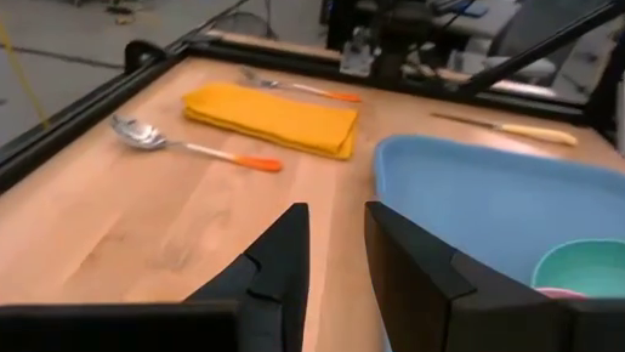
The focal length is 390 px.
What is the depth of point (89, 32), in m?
3.269
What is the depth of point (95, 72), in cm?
261.7
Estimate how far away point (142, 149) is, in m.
0.447
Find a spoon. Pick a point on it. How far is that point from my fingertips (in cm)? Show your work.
Where the fingertips would meet: at (333, 214), depth: about 11.0 cm
Spoon: at (141, 136), depth: about 44.3 cm
Forward = object depth - fingertip depth = 44.3 - 11.0 = 33.3 cm
Right of the fingertips: about -18.6 cm
Down from the fingertips: about -3.0 cm
Distance = sqrt(forward^2 + right^2 + down^2) = sqrt(33.3^2 + (-18.6)^2 + (-3.0)^2) = 38.3 cm
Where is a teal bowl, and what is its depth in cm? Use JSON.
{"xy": [604, 268], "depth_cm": 34.5}
